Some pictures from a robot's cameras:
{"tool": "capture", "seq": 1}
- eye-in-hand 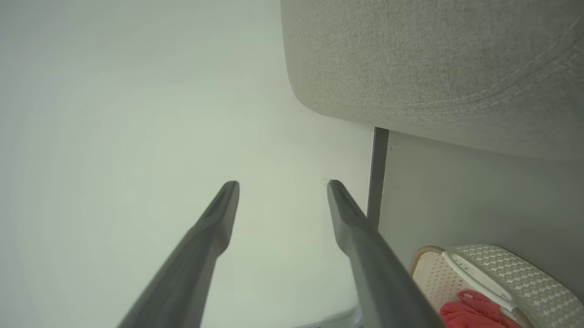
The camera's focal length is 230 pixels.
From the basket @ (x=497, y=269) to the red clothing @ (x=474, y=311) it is 175 mm.
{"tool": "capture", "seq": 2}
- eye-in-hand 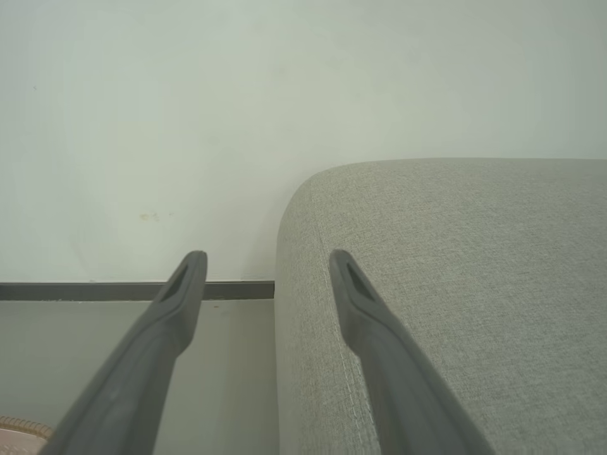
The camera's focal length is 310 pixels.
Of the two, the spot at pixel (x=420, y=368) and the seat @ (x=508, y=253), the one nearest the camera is the spot at pixel (x=420, y=368).
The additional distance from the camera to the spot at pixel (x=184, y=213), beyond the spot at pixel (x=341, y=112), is 71 mm.
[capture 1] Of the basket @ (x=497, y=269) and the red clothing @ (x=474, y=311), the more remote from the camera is the red clothing.
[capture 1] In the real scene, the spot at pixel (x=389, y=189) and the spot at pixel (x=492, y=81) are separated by 661 mm, point to point.
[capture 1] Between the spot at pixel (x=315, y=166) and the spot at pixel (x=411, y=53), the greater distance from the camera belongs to the spot at pixel (x=315, y=166).
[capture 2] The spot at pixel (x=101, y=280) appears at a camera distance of 597 mm.
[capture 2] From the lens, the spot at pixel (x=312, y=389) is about 201 mm away.
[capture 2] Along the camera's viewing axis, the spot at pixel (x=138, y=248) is 560 mm out.
